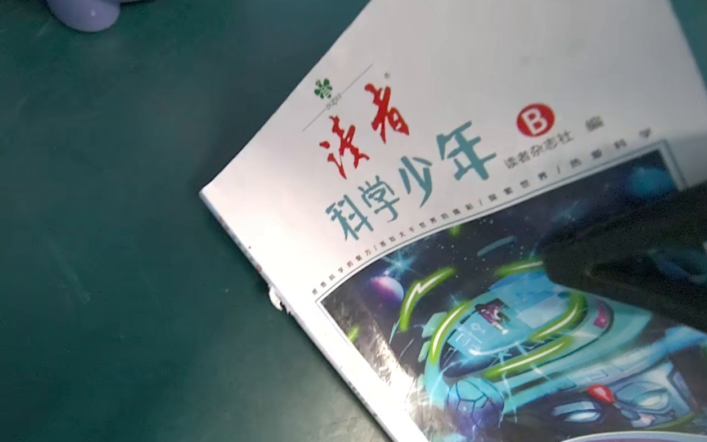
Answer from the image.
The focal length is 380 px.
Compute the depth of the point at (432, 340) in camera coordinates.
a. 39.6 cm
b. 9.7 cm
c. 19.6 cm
c.
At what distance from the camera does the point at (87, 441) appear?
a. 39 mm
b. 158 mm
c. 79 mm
b.
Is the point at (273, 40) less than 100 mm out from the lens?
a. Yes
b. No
b.
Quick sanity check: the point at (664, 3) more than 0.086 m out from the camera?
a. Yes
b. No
a.
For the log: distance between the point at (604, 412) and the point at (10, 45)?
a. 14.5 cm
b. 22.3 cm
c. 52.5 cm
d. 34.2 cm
d.
